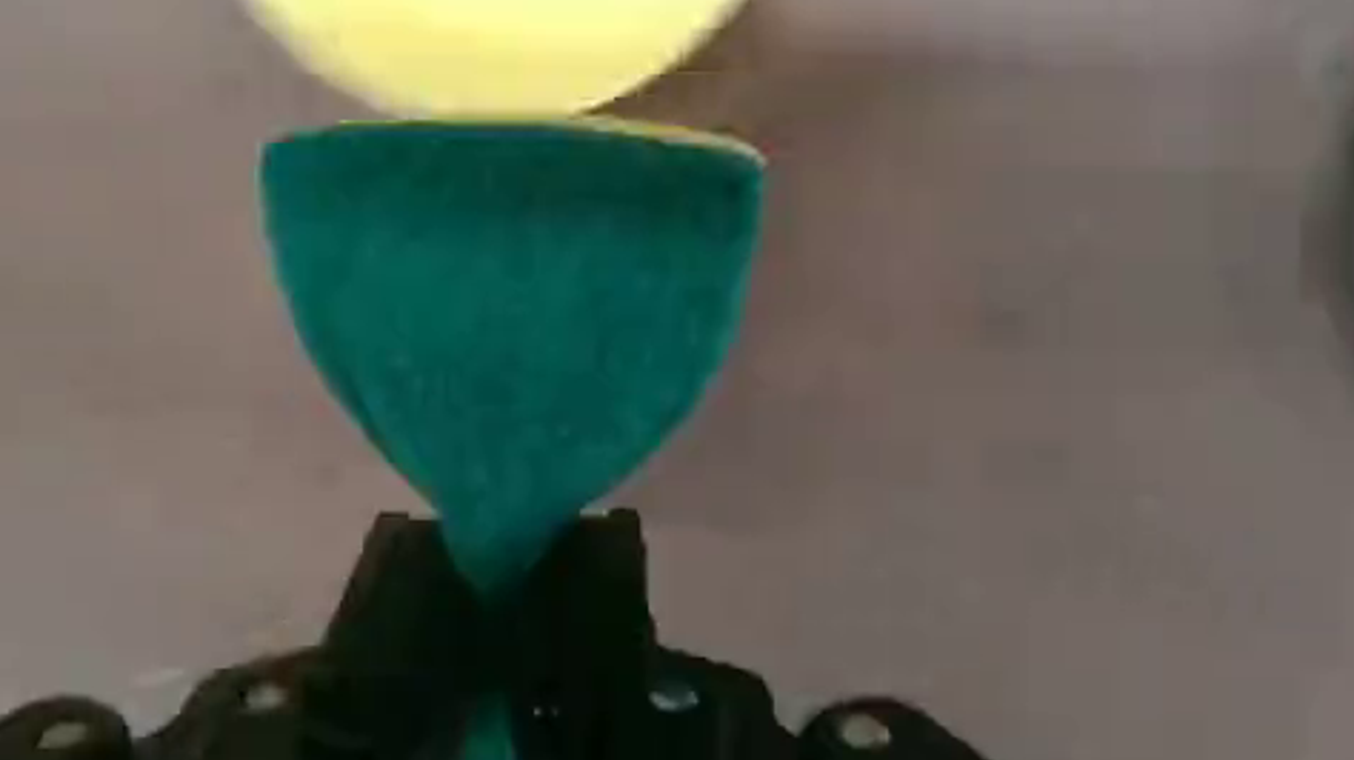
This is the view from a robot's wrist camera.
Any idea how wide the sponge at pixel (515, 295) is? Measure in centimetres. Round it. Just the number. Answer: 5
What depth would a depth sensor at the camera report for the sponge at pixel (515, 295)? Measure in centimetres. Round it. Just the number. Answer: 13
